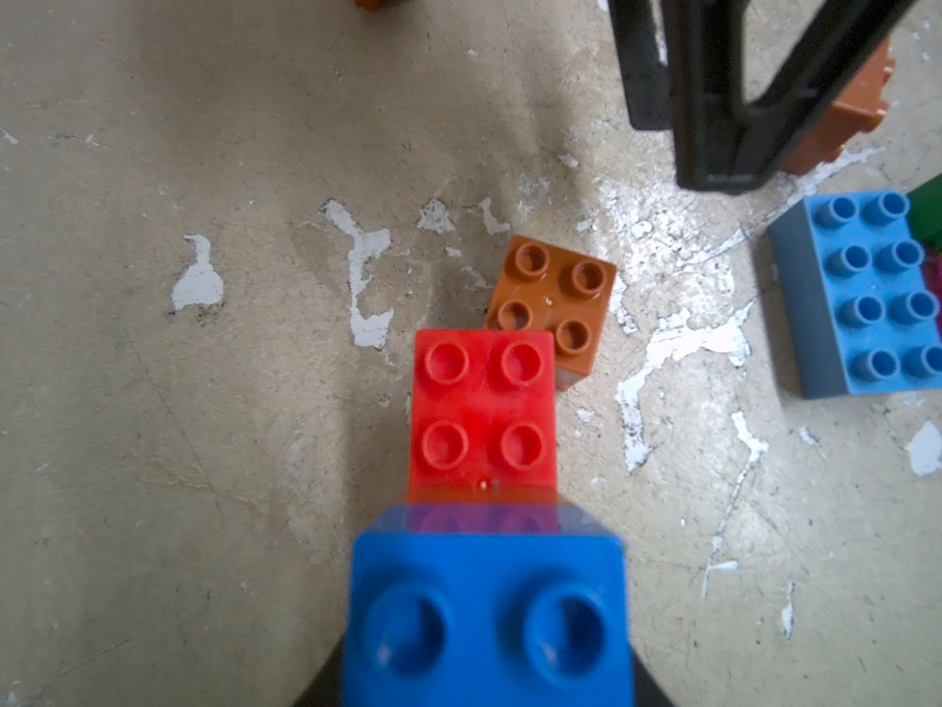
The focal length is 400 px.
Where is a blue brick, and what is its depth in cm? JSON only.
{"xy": [861, 305], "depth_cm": 12.7}
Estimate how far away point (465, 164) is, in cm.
16.4
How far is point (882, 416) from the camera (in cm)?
13.9
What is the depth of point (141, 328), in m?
0.155
